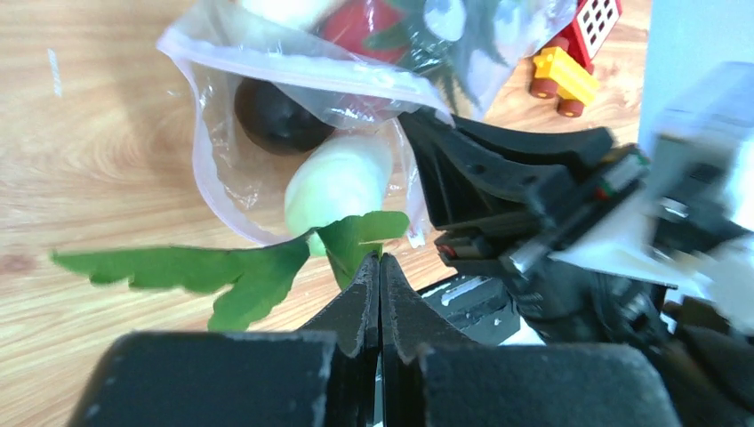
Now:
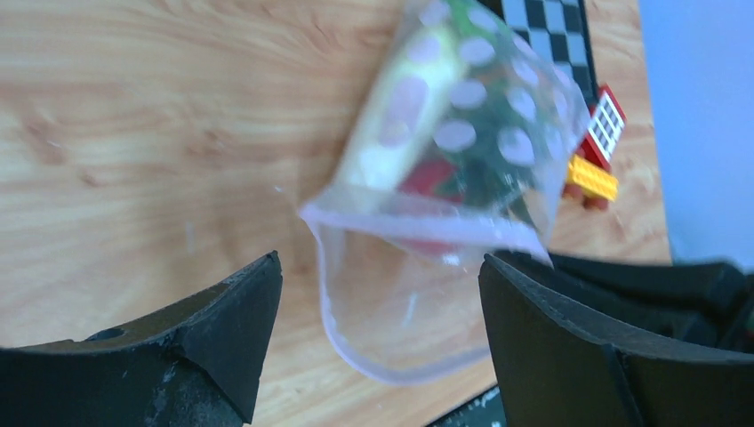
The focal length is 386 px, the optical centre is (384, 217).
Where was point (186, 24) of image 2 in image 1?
out of view
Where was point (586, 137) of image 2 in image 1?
[572, 24]
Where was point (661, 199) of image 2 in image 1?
[638, 115]
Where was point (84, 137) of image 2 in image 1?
out of view
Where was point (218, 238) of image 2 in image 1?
[101, 82]
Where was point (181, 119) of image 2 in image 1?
out of view
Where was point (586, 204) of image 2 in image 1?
[560, 107]
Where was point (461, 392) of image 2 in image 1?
hidden
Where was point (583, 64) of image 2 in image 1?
out of view
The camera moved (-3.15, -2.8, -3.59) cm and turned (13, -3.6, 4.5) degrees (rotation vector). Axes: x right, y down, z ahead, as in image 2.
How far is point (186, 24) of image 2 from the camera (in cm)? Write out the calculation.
Match in image 1: out of view, so can't triangulate
Depth by eye ≈ 26.2 cm
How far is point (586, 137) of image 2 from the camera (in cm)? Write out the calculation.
Match in image 1: (572, 24)
Lens distortion: small
Corrected for the turn = (572, 24) rotated by (-13, 3.6, -4.5) degrees = (573, 106)
Disparity in y = 106 - 137 = -31 px
Pixels from centre = 106 - 217 = -111 px
Depth = (focal length * move down - pixels from centre * move ahead) / disparity = (386 * (-2.8) - (-111) * (-3.59)) / (-31) = (-1080.8 - 398.49) / (-31) = -1479.29 / (-31) = 47.7 cm
